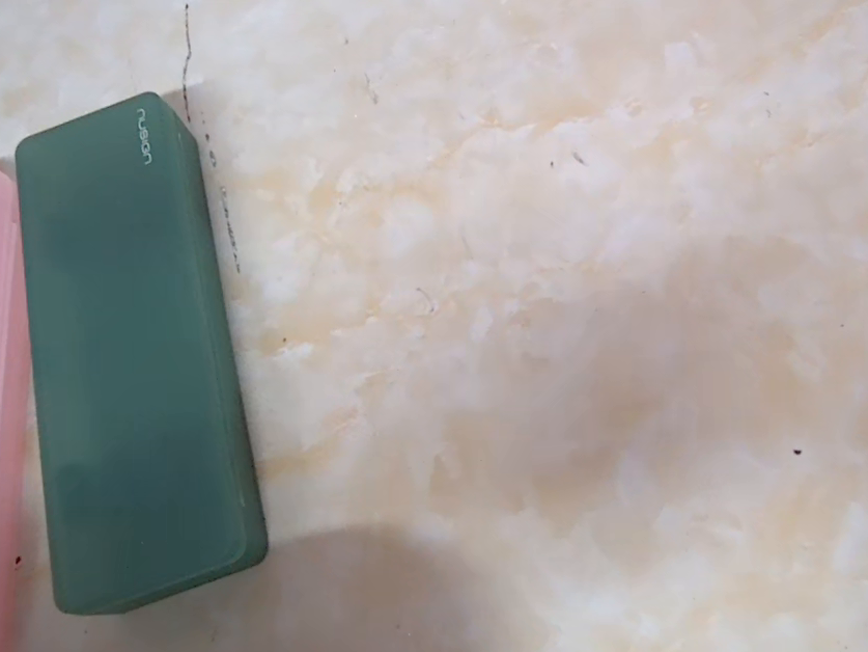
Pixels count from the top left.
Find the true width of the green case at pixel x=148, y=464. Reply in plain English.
The green case at pixel x=148, y=464 is roughly 8.0 cm across.
